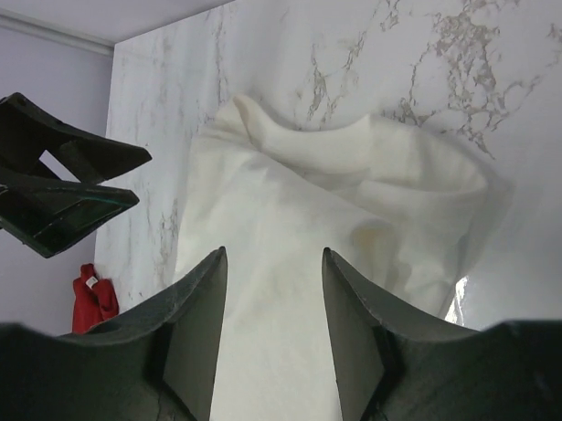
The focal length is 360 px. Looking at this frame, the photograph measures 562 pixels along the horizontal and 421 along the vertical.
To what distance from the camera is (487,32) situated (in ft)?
0.534

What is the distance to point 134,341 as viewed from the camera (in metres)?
0.059

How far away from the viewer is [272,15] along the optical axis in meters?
0.295

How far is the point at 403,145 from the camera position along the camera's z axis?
19.4cm

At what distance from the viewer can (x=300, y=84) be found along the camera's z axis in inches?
10.43

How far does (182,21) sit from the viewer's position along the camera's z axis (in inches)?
17.68

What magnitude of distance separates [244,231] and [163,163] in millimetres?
269

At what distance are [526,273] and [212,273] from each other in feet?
0.422

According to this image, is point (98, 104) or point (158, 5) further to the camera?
point (98, 104)

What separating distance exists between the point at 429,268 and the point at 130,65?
638 mm

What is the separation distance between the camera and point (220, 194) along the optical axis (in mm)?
299

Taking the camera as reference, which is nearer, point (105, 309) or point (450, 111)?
point (450, 111)

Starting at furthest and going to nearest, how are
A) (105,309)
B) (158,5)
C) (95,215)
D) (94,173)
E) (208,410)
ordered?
1. (105,309)
2. (158,5)
3. (94,173)
4. (95,215)
5. (208,410)

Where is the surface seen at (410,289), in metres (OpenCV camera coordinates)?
(0.069, 0.042, 0.189)

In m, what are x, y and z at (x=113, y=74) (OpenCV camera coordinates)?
(-0.346, -0.282, 0.730)

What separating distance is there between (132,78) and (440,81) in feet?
1.886

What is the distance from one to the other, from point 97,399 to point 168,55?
510 millimetres

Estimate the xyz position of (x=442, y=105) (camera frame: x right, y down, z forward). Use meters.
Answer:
(0.081, -0.053, 0.179)

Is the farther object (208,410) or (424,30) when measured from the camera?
(424,30)

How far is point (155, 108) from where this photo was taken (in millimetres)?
516

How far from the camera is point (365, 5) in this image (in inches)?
8.61

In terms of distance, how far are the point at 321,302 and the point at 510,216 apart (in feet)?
0.326

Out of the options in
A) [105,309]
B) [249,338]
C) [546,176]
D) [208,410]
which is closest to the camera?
[208,410]
